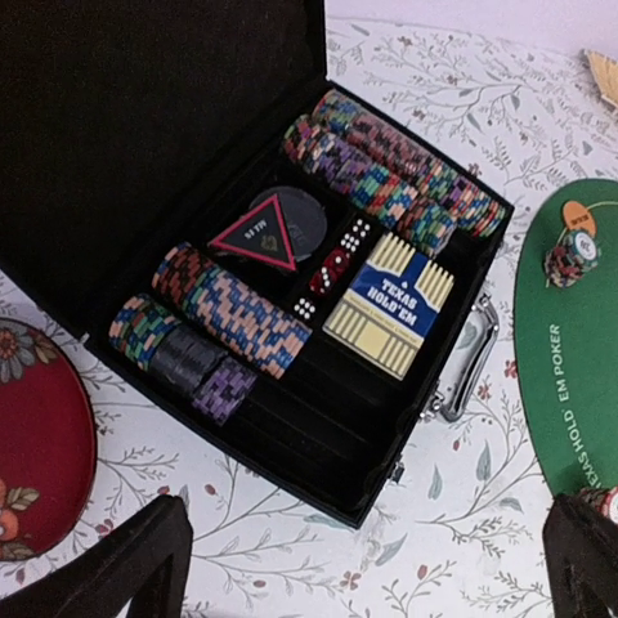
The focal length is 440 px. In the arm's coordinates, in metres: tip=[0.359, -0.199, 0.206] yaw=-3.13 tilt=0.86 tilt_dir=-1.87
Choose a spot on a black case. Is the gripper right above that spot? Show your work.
Black case: at (126, 122)
Going straight down, the gripper lands at: (276, 487)
Offset right in the picture ≈ -0.108 m
Offset up in the picture ≈ 0.178 m
Picture right, in the arm's axes = (cos(yaw), sin(yaw)) = (cos(-3.13), sin(-3.13)) = (-1.000, -0.012)
Picture up, in the arm's axes = (-sin(yaw), cos(yaw)) = (0.012, -1.000)
Move = offset right * picture right + offset up * picture up = -0.108 * (-1.000, -0.012) + 0.178 * (0.012, -1.000) = (0.110, -0.177) m
New position = tip + move = (0.359, -0.199) + (0.110, -0.177) = (0.469, -0.376) m
Distance to move = sqrt(0.110^2 + (-0.177)^2) = 0.208 m
Lined up (within 0.02 m)? 0.208 >= 0.02, so no
